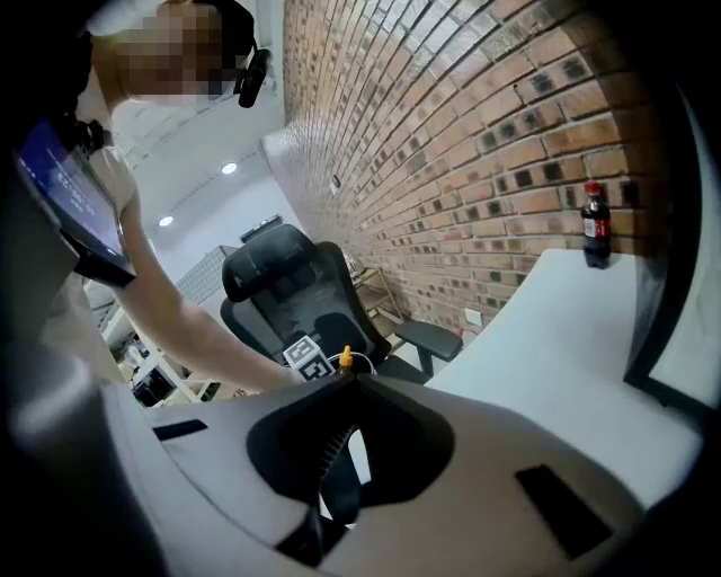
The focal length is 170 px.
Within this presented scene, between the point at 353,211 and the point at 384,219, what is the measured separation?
0.423 m

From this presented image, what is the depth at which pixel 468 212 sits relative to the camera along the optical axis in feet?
1.527

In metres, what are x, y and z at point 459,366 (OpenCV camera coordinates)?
(0.139, 0.114, 0.203)

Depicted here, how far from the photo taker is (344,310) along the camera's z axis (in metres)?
0.623

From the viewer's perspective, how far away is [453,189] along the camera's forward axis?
463 millimetres

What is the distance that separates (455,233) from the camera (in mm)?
564

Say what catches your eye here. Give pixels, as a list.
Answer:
- dark cola bottle (594,227)
- brick wall (474,136)

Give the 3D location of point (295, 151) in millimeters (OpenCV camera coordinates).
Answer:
(-714, -1511, 1568)

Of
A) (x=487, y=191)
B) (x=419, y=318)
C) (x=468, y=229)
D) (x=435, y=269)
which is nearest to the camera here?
(x=487, y=191)

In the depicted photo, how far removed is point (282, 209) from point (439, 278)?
4700 millimetres

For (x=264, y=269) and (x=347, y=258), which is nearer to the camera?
(x=264, y=269)

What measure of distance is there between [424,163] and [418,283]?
26.36 inches

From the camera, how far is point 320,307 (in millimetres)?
602

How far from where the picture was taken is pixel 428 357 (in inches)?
20.01

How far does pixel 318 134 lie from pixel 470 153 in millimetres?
1108

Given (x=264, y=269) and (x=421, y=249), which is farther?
(x=421, y=249)

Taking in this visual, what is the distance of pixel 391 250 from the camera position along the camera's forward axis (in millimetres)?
1089

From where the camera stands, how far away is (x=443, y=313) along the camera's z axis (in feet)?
3.036
